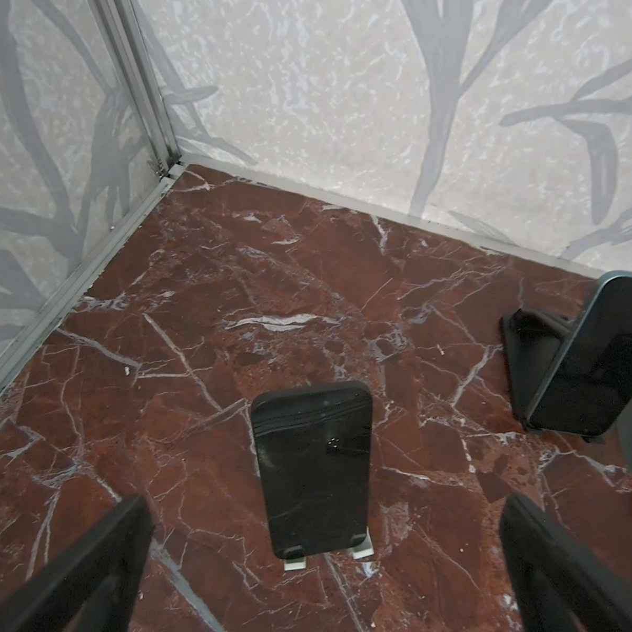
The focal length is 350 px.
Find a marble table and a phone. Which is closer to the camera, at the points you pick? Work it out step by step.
Marble table: pixel (205, 306), depth ≈ 39.9 cm
Phone: pixel (313, 465), depth ≈ 22.6 cm
Comparison: 22.6 < 39.9
Closer to the camera: phone
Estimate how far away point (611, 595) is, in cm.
6.1
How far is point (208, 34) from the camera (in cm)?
41.1
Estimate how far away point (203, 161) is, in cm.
53.5
